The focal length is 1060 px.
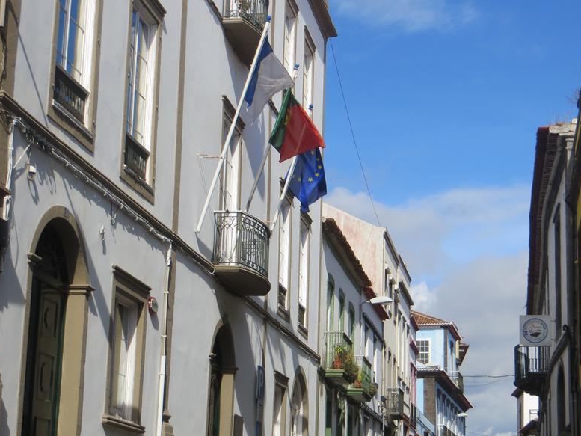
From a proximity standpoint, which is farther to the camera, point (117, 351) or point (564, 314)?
point (564, 314)

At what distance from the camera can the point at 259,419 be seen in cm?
2092

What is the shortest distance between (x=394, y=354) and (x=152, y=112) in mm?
33740

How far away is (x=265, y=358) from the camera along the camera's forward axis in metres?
21.7

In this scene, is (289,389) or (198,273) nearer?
(198,273)

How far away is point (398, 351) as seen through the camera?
4968cm

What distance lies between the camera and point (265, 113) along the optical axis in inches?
863

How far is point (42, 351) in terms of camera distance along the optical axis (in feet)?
40.2

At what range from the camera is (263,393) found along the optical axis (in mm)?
21405

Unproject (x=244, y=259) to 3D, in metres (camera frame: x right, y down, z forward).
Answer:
(-0.80, 0.72, 18.76)

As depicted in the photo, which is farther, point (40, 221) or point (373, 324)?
point (373, 324)

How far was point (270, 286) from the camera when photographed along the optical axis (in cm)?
1978

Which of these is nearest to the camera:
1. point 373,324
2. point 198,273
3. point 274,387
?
point 198,273

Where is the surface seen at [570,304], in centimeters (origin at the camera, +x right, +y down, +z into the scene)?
(738, 227, 2785)

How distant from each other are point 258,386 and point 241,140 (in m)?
4.80

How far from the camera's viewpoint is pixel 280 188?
2339 centimetres

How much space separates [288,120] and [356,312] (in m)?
16.7

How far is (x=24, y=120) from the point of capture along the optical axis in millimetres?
11215

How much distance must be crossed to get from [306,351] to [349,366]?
419 centimetres

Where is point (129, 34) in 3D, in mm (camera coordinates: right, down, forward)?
(-2195, -2503, 14649)

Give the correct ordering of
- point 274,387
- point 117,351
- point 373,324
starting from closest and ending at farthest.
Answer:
point 117,351
point 274,387
point 373,324

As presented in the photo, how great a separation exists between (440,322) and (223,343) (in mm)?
58548

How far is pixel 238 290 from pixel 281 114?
3.33 m
